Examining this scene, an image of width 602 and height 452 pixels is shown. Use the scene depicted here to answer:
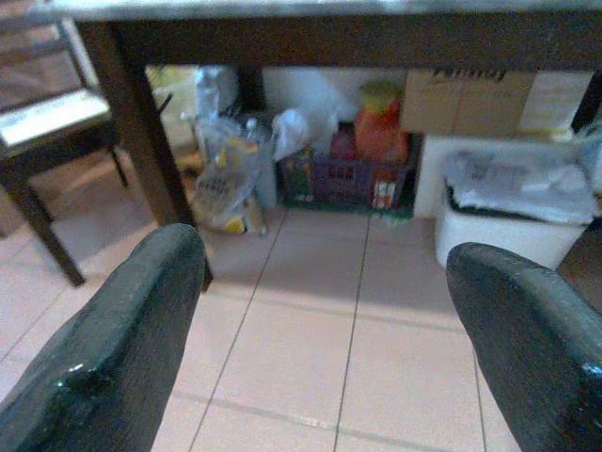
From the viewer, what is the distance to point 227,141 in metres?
1.016

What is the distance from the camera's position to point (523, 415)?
2.82 inches

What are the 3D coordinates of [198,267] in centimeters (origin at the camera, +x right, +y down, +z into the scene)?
(-2.7, 1.1, 9.7)

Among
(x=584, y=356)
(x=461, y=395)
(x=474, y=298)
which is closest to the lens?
(x=584, y=356)

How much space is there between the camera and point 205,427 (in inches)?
30.91

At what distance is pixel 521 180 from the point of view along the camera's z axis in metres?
0.911

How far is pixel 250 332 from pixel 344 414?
0.962 feet

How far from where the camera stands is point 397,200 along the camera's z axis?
120.6 centimetres

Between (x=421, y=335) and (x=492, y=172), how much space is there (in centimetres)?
43.4

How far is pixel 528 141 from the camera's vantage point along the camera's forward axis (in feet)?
3.262

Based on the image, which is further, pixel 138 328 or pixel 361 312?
pixel 361 312

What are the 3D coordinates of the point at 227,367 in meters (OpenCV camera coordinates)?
(-0.182, 0.330, 0.879)

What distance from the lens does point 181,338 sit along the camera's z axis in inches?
3.39

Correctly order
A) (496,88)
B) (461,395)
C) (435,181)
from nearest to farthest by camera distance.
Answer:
(461,395), (496,88), (435,181)

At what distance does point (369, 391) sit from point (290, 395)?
0.560ft

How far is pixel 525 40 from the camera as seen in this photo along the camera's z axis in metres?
0.488

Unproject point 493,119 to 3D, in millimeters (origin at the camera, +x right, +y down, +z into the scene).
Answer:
(486, -273, 993)

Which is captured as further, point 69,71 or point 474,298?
point 69,71

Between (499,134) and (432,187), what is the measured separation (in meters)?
0.225

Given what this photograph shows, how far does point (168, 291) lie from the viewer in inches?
2.96

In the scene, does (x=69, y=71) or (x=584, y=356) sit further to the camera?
(x=69, y=71)

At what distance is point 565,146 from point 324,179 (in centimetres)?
65.4

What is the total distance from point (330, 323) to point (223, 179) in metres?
0.499
